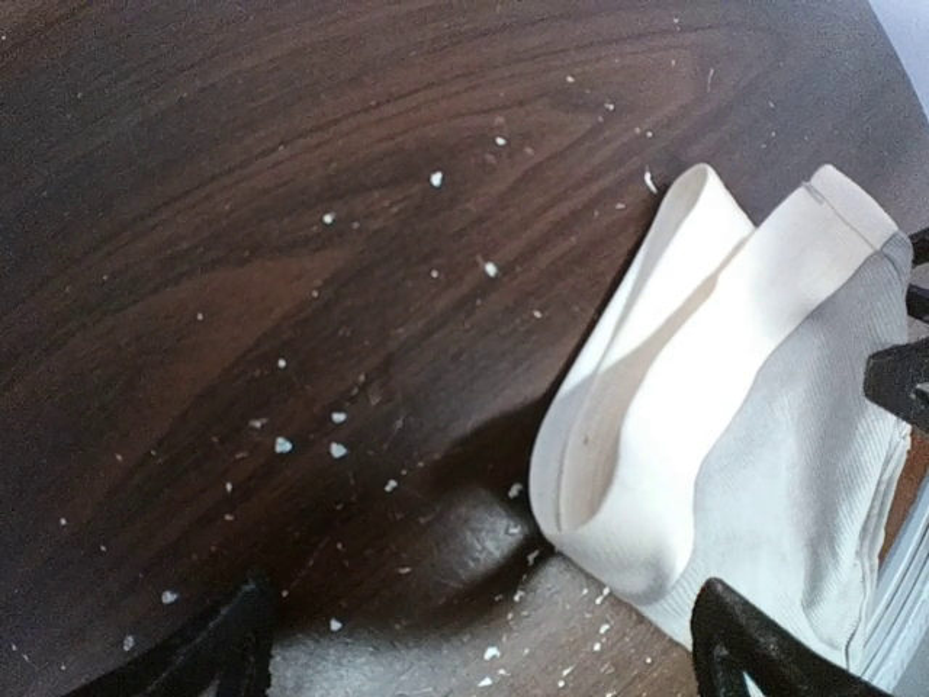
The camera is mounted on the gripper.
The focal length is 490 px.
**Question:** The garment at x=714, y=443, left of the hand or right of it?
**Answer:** right

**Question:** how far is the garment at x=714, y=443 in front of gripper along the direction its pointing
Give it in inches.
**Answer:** 2 inches

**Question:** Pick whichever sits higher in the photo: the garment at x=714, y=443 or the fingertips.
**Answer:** the garment at x=714, y=443

